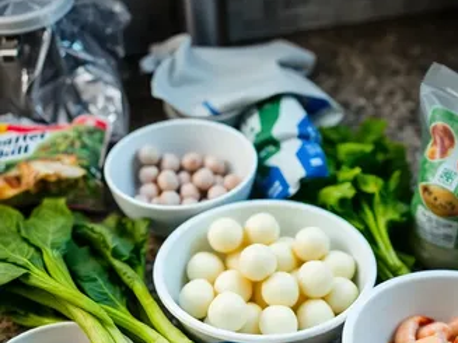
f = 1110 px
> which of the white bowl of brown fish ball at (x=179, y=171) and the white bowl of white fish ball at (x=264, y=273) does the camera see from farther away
white bowl of brown fish ball
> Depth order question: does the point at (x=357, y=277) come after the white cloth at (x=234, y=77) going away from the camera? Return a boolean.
false
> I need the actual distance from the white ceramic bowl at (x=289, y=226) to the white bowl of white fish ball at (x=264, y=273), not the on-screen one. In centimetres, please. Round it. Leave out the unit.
8
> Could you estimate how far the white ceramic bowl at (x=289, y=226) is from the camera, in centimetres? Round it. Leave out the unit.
90
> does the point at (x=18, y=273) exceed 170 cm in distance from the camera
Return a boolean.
false
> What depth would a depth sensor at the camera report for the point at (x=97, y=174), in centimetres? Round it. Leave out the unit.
96
